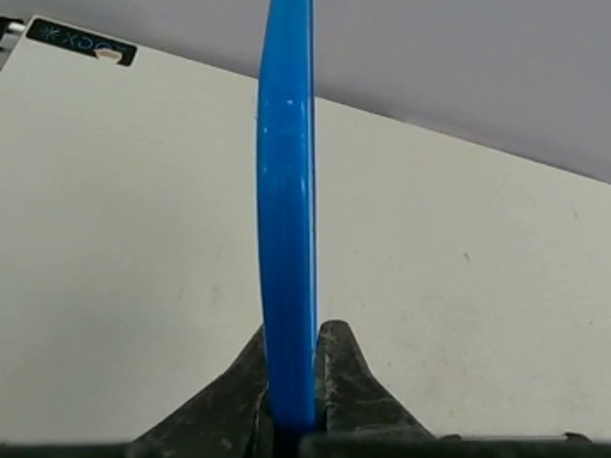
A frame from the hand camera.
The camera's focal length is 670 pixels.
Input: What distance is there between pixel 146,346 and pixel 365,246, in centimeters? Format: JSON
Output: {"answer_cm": 24}
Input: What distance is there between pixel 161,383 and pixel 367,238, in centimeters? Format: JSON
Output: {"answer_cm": 26}
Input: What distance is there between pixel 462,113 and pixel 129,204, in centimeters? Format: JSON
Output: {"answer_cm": 39}
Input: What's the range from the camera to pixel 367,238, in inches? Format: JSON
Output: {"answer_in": 27}
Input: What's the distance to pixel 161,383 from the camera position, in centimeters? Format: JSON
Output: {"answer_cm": 55}
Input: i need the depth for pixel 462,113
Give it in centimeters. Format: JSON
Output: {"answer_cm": 79}
